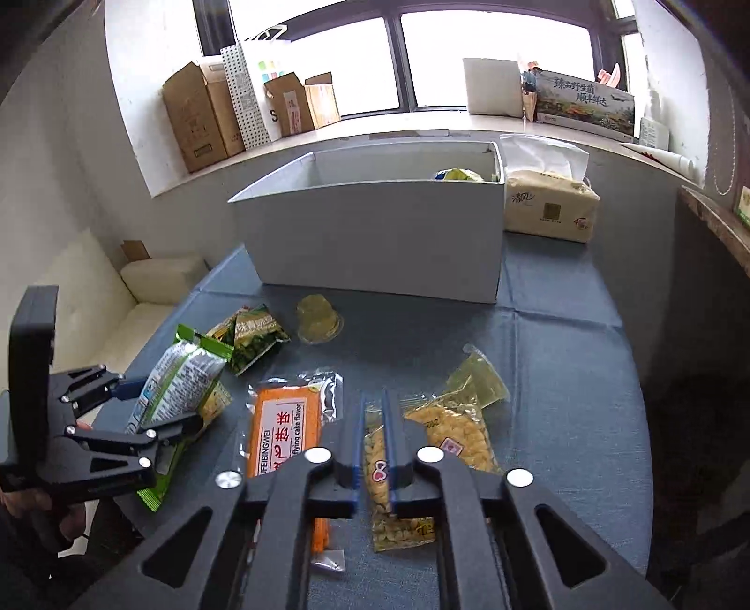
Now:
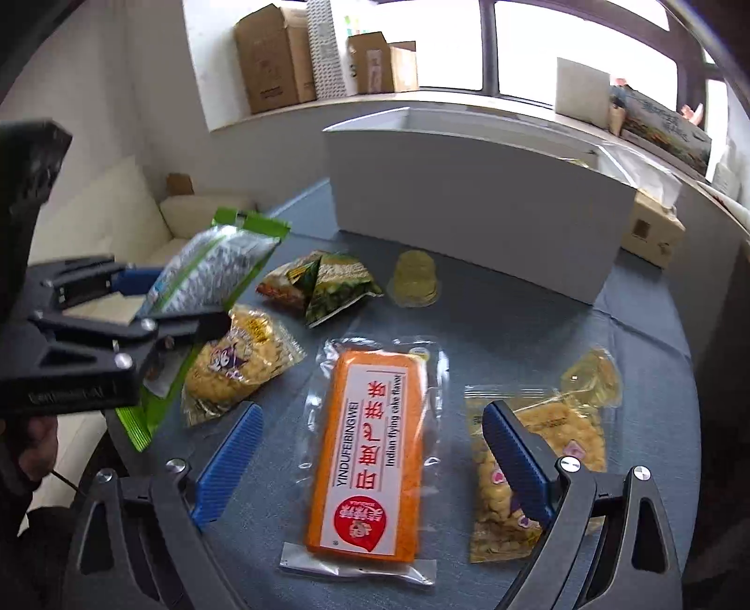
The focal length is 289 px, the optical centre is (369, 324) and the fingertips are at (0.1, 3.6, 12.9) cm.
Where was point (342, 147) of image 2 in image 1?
[246, 215]
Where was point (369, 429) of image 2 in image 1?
[279, 449]
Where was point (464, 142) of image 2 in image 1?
[348, 189]
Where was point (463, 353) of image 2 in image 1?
[363, 374]
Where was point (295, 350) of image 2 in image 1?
[225, 396]
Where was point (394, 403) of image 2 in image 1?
[296, 427]
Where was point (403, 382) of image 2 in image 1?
[303, 409]
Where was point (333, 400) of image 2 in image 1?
[253, 431]
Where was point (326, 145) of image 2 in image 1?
[233, 216]
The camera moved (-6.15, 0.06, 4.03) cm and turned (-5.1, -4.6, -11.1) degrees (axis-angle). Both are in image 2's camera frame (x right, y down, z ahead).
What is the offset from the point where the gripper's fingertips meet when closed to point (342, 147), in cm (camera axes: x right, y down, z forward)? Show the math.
Match in image 1: (246, 215)
Lens distortion: too large to triangulate
Estimated depth ≈ 23.9 cm
Right of the camera ≈ -2.6 cm
Down from the camera ≈ -17.1 cm
Offset = (right, down, depth) − fingertips = (-2.6, -17.1, 23.9) − (0.1, 3.6, 12.9) = (-2.7, -20.7, 11.0) cm
Would the fingertips close on that exact spot? no
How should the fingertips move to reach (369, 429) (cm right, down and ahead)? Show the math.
Match in image 1: (279, 449)
Lens distortion: too large to triangulate
Estimated depth ≈ 15.0 cm
Right of the camera ≈ 0.0 cm
Down from the camera ≈ 5.7 cm
Offset = (right, down, depth) − fingertips = (0.0, 5.7, 15.0) − (0.1, 3.6, 12.9) = (-0.1, 2.1, 2.1) cm
Would the fingertips close on that exact spot? no
